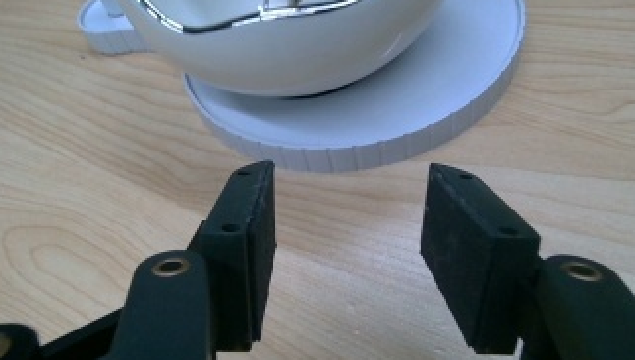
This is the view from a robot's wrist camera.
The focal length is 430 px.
is the surface at (124, 136) further away than 140 millimetres from cam
(yes/no) -> yes
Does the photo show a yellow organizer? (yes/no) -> no
Find a round white disc and give the pixel. -> (451, 95)
How much distance separates the camera from the surface at (52, 187)? Roughly is fine. Write numbers in words. -> two hundred four millimetres
